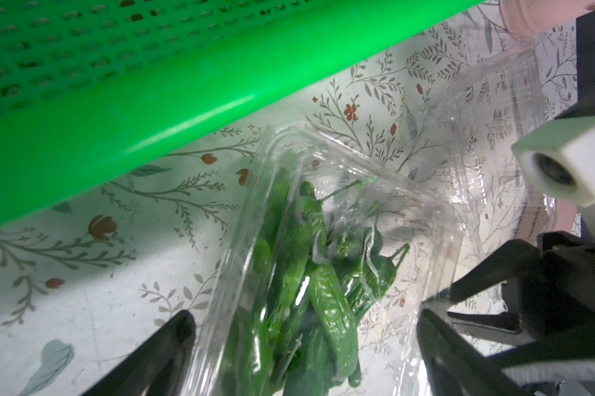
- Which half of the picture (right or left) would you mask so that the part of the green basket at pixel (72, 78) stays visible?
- right
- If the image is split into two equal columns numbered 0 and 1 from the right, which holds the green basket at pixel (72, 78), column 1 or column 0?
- column 1
